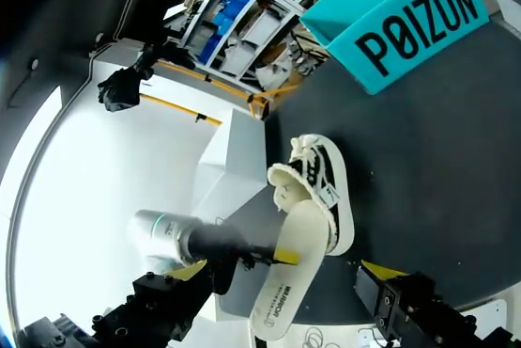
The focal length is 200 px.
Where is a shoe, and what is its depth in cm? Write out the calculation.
Location: (314, 174)
Edges: (275, 201), (347, 191)
Size in the image = √((347 - 275)² + (201 - 191)²) = 73 px
True size ≈ 13.4 cm
Distance = focal length · true size / size in the image = 200 · 13.4 / 73 = 36.7 cm
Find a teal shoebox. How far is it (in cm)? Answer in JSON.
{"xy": [366, 39], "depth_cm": 23.5}
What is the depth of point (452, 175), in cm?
20.9
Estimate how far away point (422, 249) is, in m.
0.23
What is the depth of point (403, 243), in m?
0.25
